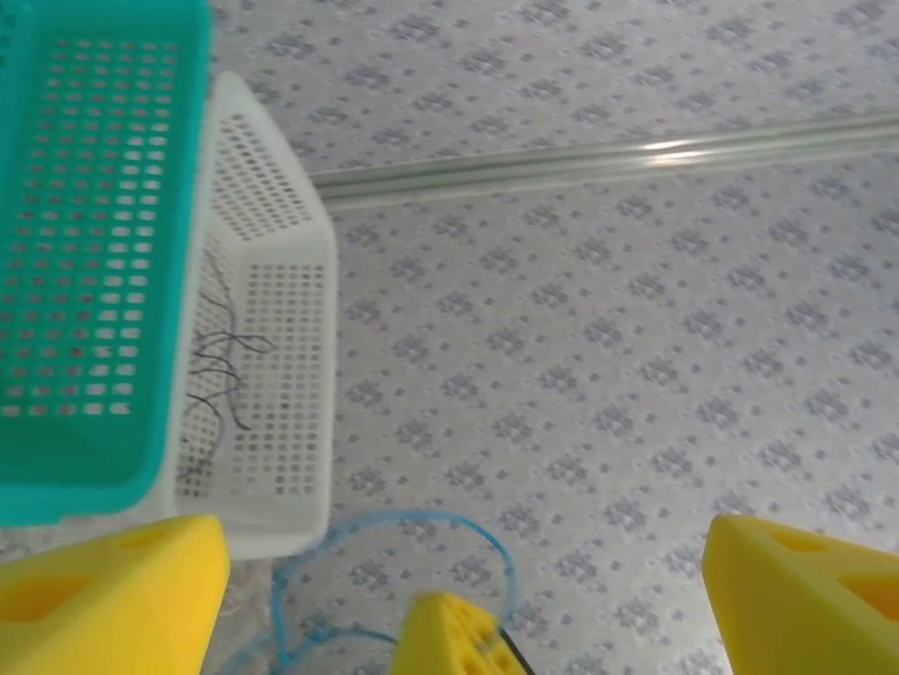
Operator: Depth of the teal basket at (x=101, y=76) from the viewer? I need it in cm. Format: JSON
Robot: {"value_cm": 35.1}
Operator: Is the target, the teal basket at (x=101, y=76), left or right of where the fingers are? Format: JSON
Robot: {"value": "left"}
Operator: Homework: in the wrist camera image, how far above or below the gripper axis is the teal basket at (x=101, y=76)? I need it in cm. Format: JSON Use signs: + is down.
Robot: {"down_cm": -7.2}
